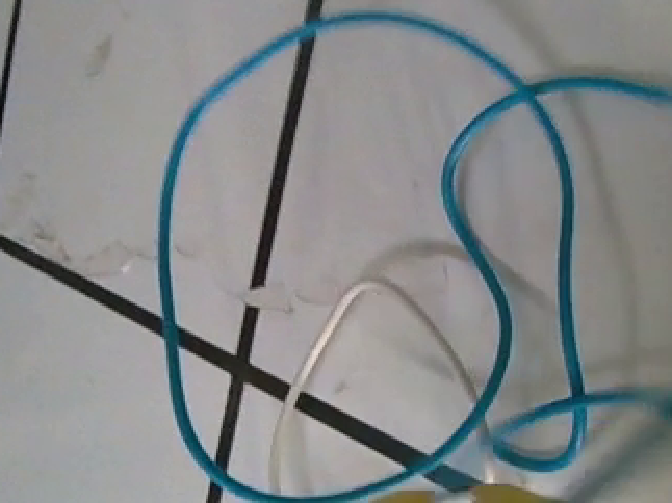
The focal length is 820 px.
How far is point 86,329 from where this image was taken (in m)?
0.198

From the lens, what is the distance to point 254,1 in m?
0.161

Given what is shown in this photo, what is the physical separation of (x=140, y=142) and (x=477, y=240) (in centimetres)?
8.7

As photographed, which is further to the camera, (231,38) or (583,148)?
(231,38)

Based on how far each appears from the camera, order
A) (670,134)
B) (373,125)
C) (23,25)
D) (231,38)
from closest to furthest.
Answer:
1. (670,134)
2. (373,125)
3. (231,38)
4. (23,25)

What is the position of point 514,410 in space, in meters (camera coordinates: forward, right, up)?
(0.126, 0.028, -0.025)

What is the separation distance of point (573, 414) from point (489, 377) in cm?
1.5

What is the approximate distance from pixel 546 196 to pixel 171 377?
9.3cm

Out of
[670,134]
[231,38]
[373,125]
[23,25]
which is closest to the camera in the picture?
[670,134]

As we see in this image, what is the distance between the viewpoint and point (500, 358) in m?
0.126

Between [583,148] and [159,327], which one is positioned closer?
[583,148]

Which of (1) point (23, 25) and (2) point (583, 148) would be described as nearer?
(2) point (583, 148)

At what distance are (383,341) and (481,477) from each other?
0.028 metres

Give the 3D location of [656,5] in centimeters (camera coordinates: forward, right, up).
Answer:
(11.1, 4.5, 3.5)

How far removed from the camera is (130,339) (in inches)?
7.37

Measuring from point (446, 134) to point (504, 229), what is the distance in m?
0.019

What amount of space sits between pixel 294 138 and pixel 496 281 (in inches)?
1.98

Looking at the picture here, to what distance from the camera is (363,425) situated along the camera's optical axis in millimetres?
146

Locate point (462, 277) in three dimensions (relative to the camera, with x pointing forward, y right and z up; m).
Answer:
(0.132, 0.021, -0.004)

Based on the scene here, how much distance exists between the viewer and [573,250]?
12.0cm

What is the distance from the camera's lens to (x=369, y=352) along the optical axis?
0.144 m

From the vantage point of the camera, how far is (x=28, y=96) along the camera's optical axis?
0.697 ft

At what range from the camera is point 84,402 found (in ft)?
0.651
